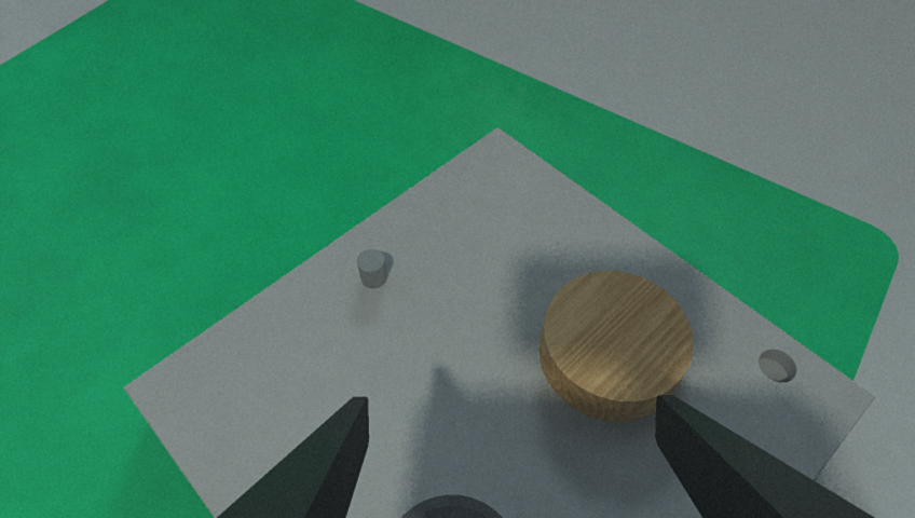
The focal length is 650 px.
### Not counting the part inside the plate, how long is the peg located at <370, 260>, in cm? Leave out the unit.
1.2

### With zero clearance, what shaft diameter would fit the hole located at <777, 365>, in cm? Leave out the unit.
1.3

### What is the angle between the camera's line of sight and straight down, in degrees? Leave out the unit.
35

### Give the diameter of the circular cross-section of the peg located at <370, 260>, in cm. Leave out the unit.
1.0

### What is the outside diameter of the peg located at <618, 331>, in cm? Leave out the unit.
5.0

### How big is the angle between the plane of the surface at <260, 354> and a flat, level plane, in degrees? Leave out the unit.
0

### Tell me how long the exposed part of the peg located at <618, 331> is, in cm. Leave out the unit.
1.7

